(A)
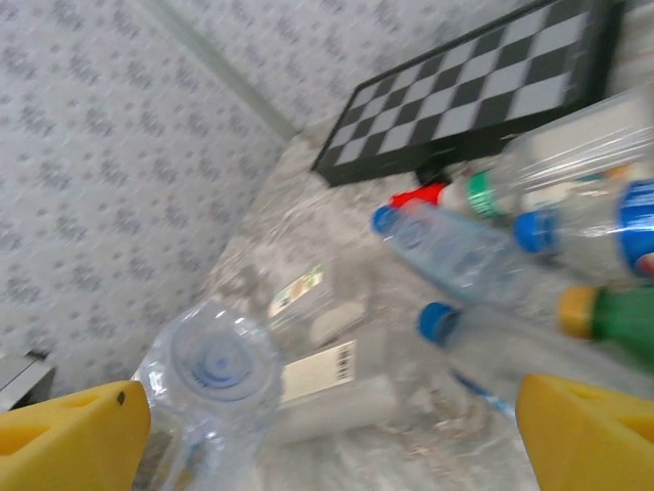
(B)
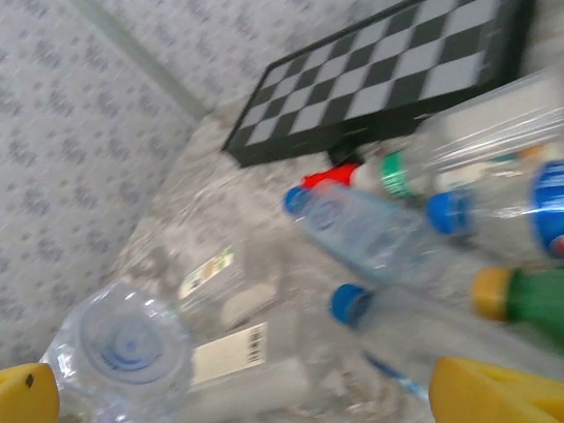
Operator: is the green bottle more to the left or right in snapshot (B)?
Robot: right
